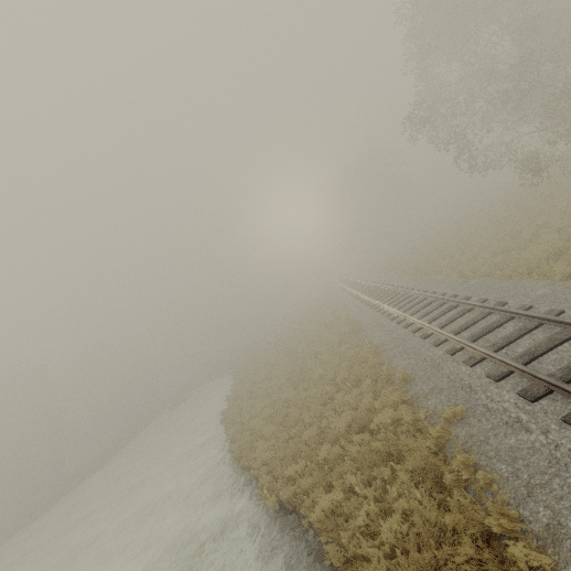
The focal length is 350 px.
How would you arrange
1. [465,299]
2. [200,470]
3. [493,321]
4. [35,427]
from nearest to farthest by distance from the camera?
[493,321], [465,299], [200,470], [35,427]

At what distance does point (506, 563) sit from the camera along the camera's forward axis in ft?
15.5

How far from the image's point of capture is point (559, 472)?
201 inches

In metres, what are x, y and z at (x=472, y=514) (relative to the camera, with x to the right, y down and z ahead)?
(2.82, 3.48, 5.27)

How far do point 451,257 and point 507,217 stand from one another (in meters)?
4.86

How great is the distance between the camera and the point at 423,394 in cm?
951

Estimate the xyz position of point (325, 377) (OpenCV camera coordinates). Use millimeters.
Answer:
(1867, 4388, 16483)

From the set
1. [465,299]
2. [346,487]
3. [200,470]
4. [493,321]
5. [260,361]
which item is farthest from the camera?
[260,361]

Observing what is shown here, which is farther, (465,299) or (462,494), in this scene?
(465,299)

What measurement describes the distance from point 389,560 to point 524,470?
102 inches

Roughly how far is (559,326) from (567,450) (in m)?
3.87

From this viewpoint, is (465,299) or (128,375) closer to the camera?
(465,299)

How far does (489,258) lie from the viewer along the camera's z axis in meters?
17.4

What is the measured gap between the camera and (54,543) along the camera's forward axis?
2250 centimetres

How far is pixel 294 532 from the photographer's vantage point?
8175 mm

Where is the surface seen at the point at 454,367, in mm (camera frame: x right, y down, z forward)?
(4476, 2217, 9479)

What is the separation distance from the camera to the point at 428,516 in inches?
231

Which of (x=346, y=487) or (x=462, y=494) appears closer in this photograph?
(x=462, y=494)

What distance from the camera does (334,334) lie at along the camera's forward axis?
25314 mm

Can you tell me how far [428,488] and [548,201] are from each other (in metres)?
21.3
